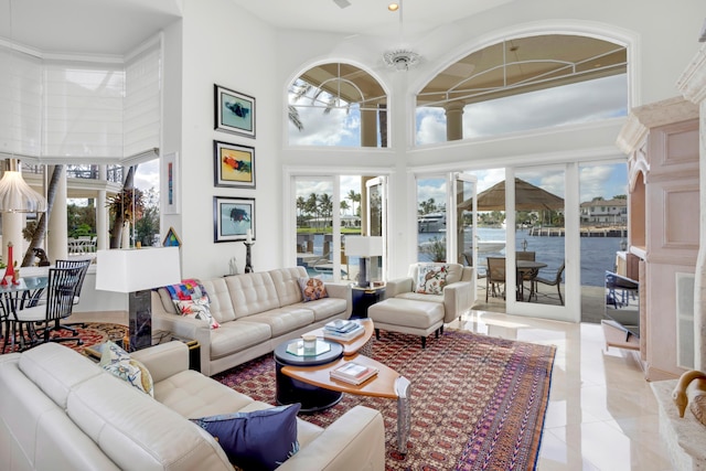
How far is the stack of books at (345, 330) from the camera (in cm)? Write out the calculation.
Edge pixels: (322, 330), (364, 330)
True size ≈ 36.1 cm
Size in the image = 364 − 322 = 42 px
Focal length ≈ 370 px
Distance from the camera = focal length × true size / size in the image = 370 × 36.1 / 42 = 318.0 cm
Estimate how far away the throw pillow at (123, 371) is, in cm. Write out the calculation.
Edge pixels: (99, 348), (153, 387)
True size ≈ 33.5 cm
Size in the image = √((153 − 99)² + (387 − 348)²) = 67 px
Distance from the camera = focal length × true size / size in the image = 370 × 33.5 / 67 = 185.0 cm
